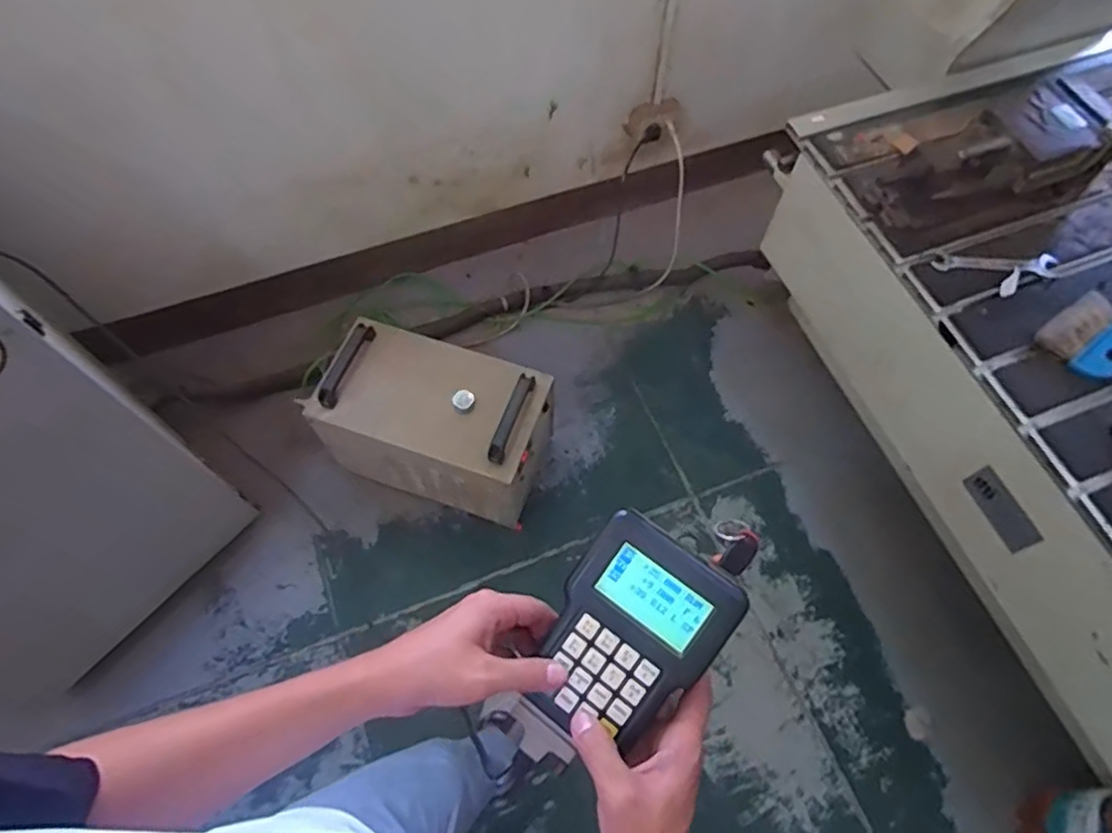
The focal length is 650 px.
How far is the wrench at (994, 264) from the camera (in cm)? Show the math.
Opposite edges: (933, 259), (1055, 266)
Real size across the view ≈ 19.0 cm
Apparent size = √((1055 - 933)² + (266 - 259)²) = 122 px
Depth = focal length · real size / apparent size = 650 · 19.0 / 122 = 101.2 cm
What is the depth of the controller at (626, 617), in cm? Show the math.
Opposite edges: (636, 510), (553, 731)
Real size across the view ≈ 16.1 cm
Apparent size = √((636 - 553)² + (731 - 510)²) = 236 px
Depth = focal length · real size / apparent size = 650 · 16.1 / 236 = 44.3 cm
